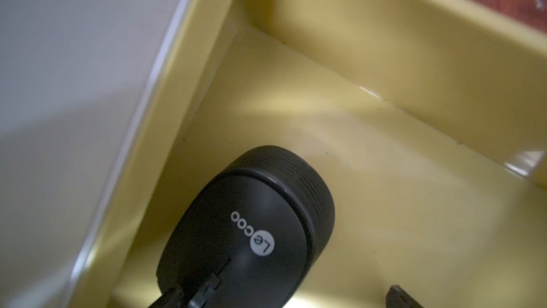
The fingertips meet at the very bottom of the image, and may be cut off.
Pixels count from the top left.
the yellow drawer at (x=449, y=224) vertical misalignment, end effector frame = Up by 1.0 inches.
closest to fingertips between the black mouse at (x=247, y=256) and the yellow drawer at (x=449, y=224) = The black mouse.
